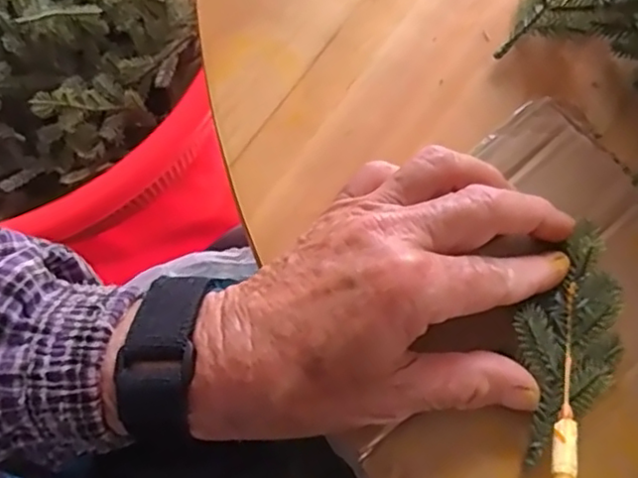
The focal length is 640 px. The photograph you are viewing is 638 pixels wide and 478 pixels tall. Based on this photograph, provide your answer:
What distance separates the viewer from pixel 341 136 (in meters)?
0.295

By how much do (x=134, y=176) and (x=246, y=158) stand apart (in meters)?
0.181

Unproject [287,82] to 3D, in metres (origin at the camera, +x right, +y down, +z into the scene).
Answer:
(-0.015, -0.076, 0.307)

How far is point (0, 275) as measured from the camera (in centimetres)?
23.3

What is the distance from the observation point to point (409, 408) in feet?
0.752

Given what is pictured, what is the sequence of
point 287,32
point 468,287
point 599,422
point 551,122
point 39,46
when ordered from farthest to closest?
point 39,46 > point 287,32 > point 551,122 > point 599,422 > point 468,287

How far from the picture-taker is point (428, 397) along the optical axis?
22.9cm

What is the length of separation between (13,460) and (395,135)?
0.680ft

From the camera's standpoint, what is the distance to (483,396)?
233 millimetres

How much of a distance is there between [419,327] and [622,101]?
0.165 meters

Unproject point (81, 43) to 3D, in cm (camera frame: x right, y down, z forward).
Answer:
(-17.5, -14.6, 47.6)

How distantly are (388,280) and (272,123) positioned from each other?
0.124 meters

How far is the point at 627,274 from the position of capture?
0.259m

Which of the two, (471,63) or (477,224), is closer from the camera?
(477,224)

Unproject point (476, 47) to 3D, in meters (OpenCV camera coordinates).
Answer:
(0.078, -0.095, 0.306)

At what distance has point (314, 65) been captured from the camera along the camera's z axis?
1.017 feet

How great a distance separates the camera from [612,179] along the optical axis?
273 mm

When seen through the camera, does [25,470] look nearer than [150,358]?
No

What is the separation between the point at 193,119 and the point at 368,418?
11.59 inches

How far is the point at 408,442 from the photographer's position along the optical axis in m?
0.248

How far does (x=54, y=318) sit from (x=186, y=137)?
24.5cm

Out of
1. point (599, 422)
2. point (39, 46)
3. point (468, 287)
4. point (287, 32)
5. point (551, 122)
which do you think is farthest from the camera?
point (39, 46)
